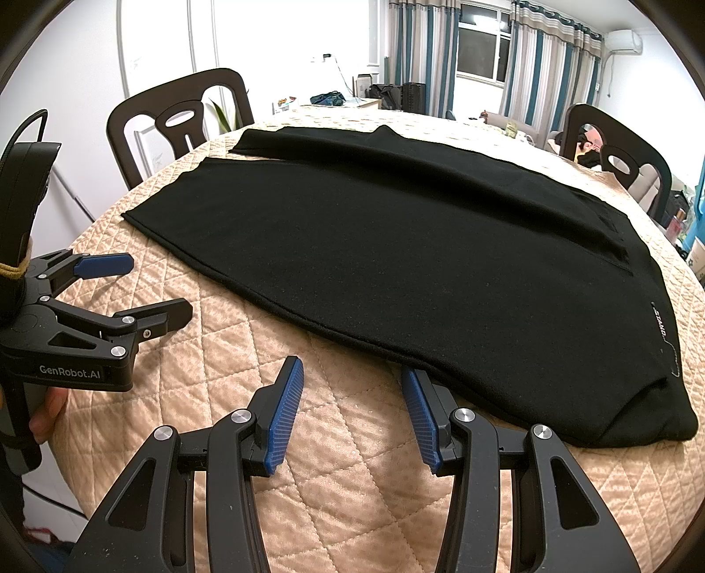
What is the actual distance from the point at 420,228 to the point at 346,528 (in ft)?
0.68

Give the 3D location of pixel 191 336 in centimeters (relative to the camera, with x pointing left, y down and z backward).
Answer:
(10.0, 2.5, -14.9)

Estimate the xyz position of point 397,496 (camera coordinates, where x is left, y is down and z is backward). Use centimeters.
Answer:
(-2.0, 8.6, -9.4)

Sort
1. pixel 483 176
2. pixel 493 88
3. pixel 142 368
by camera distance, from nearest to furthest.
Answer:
1. pixel 142 368
2. pixel 483 176
3. pixel 493 88

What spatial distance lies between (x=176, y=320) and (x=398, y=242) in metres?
0.16

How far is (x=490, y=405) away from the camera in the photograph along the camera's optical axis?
114 millimetres

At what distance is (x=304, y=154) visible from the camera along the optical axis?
31.1 centimetres

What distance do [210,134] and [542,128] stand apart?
3.96 metres

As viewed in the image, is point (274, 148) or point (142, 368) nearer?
point (142, 368)

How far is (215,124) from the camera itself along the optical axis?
1305 millimetres

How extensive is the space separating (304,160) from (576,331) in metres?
0.34

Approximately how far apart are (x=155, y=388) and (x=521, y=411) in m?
0.20

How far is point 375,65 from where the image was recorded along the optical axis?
2733mm

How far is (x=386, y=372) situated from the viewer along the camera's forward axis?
5.31 inches

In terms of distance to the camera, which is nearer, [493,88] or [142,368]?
[142,368]

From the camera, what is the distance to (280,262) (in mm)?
186

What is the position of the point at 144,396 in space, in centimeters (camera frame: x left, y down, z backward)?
(12.3, 6.0, -12.0)

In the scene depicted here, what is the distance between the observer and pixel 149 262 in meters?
0.20

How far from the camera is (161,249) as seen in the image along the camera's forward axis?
20.8cm

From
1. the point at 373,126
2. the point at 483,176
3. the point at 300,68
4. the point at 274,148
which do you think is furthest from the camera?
the point at 300,68

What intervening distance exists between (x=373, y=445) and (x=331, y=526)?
4.3cm

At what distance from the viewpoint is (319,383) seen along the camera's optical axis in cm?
13.1

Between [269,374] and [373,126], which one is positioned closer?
[269,374]
